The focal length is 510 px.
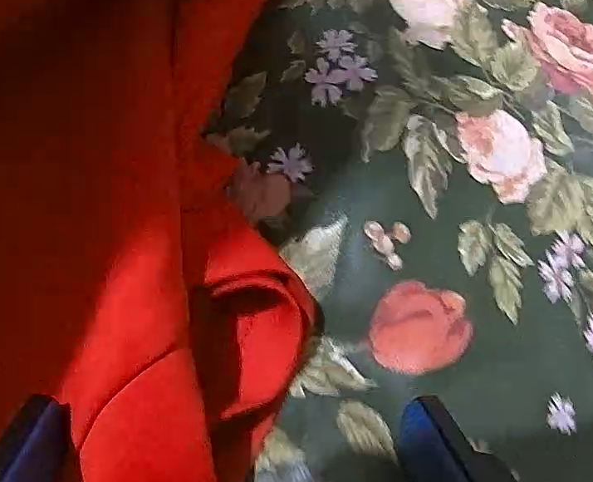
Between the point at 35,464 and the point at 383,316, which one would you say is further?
the point at 383,316

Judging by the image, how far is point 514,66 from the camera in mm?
174

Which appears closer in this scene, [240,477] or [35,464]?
[35,464]

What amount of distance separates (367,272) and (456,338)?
30mm

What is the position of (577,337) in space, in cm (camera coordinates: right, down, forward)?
(8.1, 2.6, 12.9)

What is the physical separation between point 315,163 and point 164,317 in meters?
0.069

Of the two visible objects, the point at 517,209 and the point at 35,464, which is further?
the point at 517,209

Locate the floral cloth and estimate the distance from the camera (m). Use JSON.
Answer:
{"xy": [536, 222], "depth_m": 0.145}

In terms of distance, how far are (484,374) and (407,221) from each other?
0.047 metres

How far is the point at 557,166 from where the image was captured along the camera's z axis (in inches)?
6.01

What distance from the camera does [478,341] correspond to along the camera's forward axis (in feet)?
0.426

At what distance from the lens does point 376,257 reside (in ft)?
0.452

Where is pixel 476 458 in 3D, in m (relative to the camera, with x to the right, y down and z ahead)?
(0.034, 0.039, 0.085)

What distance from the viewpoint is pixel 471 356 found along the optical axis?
0.420ft

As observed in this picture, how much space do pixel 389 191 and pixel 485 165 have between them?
0.035m

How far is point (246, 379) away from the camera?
4.53 inches

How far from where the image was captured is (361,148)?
0.149m

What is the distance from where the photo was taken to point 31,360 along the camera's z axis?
9.8 centimetres
